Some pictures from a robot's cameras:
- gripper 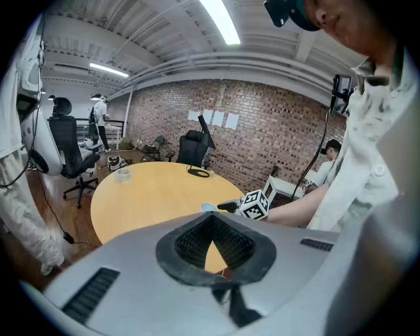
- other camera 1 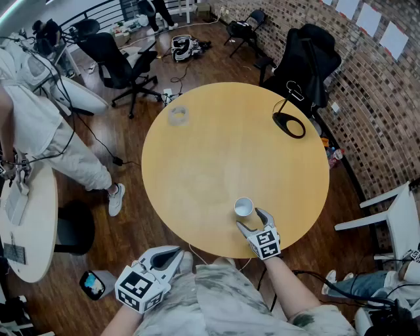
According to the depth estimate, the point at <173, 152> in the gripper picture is 2.5 m from the camera.
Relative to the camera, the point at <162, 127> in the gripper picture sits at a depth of 2.6 m.
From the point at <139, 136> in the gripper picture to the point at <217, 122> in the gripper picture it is 2.9 m.
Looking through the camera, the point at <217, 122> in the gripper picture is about 2.0 m away.
